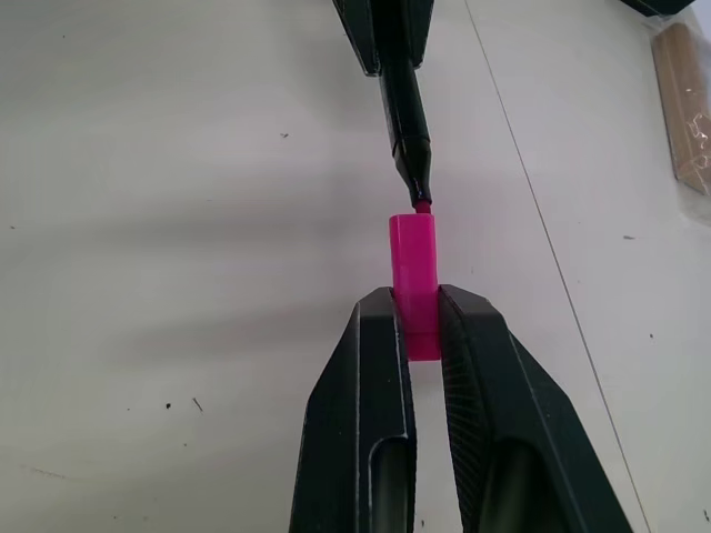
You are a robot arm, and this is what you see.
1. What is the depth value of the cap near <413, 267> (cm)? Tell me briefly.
The cap near <413, 267> appears at a camera distance of 9.8 centimeters.
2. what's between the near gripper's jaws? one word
Cap
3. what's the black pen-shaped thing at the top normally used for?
It looks like a marker, which is used for writing or drawing.
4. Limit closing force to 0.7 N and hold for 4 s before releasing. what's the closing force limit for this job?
0.7 N
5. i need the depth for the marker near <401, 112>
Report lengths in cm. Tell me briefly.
The marker near <401, 112> appears at a camera distance of 13.6 centimeters.
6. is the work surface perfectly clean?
No, there are small dark specks scattered on it.
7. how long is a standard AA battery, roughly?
A standard AA battery is about 50 mm long.
